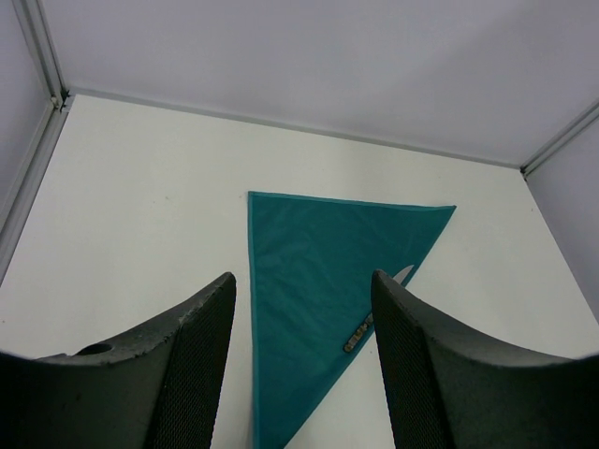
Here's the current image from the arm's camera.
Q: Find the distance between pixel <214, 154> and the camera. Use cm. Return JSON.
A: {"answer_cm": 72.8}
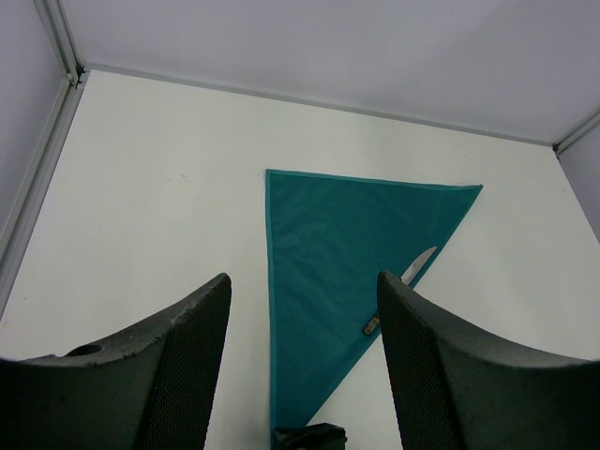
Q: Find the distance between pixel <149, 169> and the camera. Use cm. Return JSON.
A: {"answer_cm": 62.1}
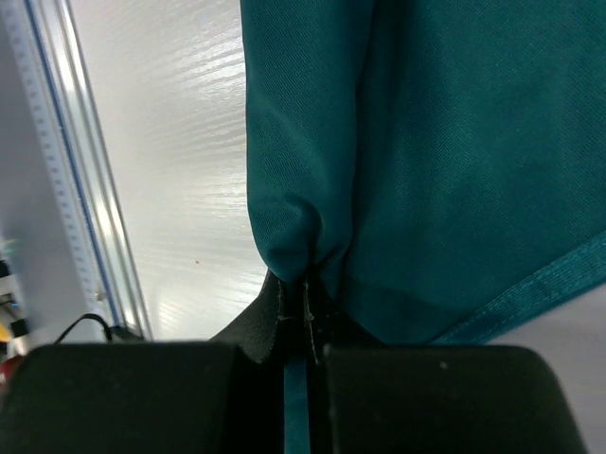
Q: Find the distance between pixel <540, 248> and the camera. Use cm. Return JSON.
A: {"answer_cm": 9.9}
